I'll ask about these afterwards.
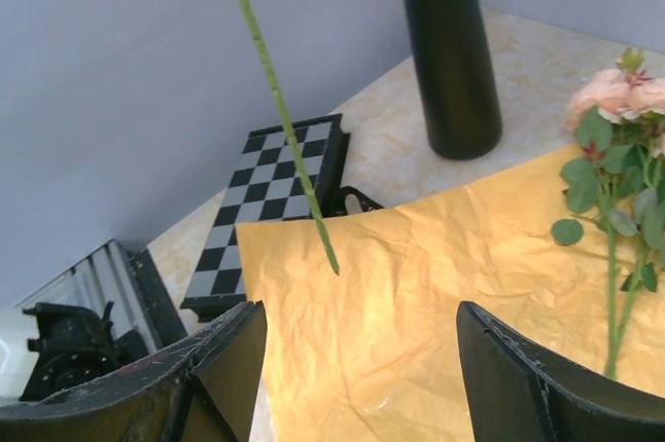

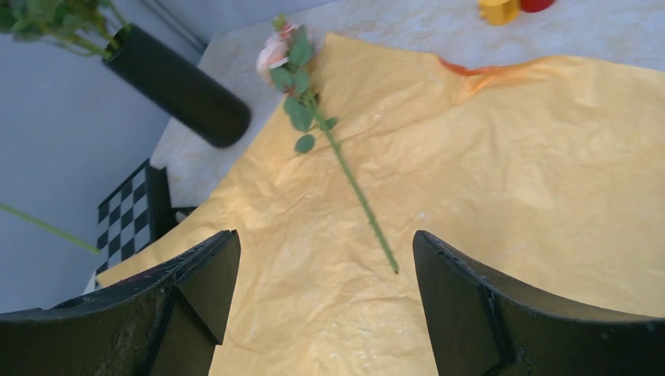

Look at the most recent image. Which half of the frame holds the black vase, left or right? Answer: Left.
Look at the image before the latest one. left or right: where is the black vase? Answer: Right.
